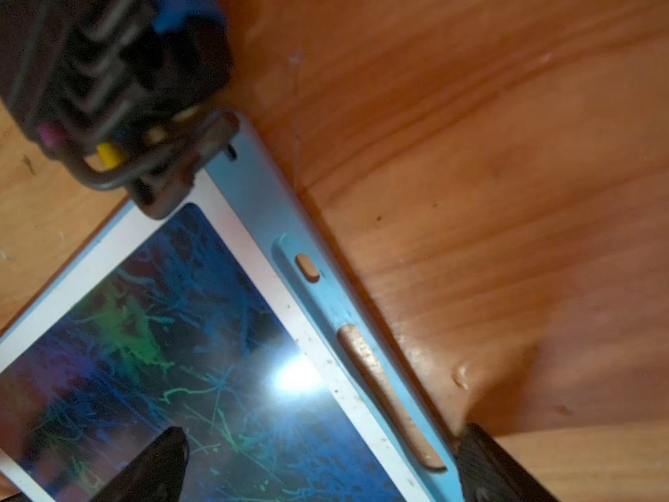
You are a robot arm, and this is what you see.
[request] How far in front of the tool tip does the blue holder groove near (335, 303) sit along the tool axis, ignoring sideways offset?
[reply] Approx. 1.4 centimetres.
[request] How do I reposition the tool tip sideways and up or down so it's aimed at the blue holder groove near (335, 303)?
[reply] 0.3 centimetres right / 3.9 centimetres up.
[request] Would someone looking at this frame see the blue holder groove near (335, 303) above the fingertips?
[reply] Yes.
